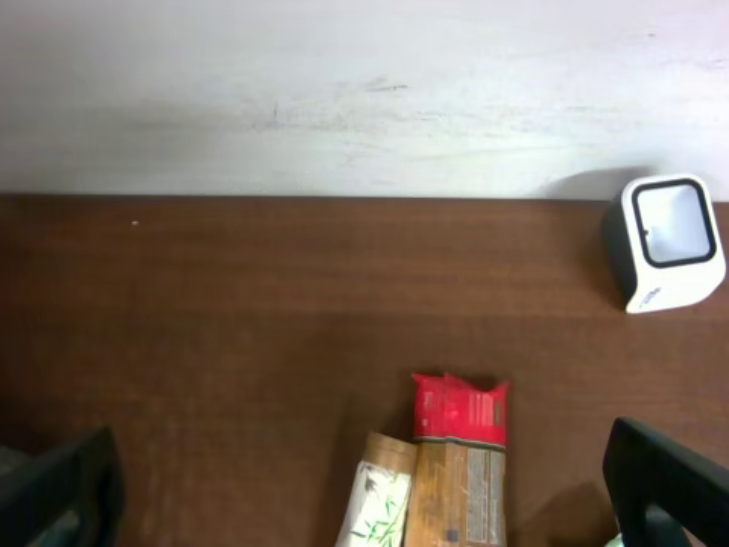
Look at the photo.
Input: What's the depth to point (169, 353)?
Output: 531mm
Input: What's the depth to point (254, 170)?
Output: 572mm
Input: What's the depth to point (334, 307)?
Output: 546mm
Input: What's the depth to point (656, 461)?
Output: 75mm
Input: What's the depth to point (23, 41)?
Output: 417mm
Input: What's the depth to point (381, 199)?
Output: 605mm
